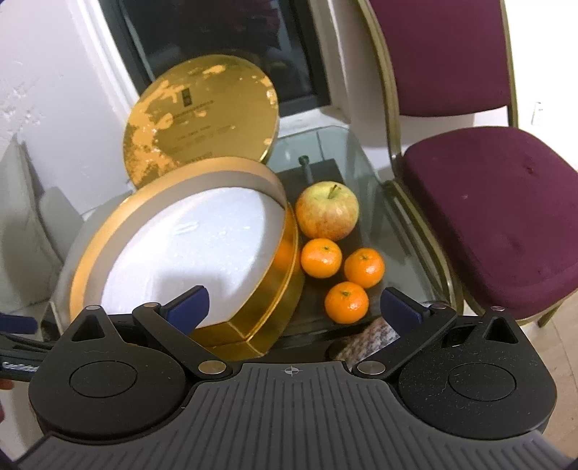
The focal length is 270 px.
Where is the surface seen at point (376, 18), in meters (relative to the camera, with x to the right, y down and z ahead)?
(0.146, -0.387, 0.366)

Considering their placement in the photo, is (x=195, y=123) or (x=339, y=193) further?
(x=195, y=123)

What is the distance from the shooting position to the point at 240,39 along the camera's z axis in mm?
538

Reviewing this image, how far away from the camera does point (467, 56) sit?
0.393 metres

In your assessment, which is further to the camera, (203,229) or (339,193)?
(203,229)

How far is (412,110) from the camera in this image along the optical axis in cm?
45.5

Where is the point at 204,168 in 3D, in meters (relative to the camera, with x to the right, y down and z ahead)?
(-0.158, -0.107, 0.440)

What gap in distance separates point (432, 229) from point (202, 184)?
0.384 metres

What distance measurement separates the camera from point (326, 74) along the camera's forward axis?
59.8cm

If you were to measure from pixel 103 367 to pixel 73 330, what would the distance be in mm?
28

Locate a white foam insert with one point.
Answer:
(188, 246)

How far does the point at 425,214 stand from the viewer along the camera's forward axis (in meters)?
0.377

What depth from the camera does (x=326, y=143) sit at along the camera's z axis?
0.595 m

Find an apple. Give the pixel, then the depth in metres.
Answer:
[327,212], 0.310 metres

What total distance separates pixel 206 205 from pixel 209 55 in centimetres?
36.8

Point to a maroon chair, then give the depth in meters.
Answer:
[487,202], 0.320 meters

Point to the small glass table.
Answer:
(361, 159)

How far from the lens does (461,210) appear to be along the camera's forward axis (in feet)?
1.065

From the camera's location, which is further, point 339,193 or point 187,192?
point 187,192

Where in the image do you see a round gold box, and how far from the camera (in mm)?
(274, 307), 249 mm

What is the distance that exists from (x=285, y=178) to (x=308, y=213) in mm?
251

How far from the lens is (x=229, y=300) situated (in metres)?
0.298
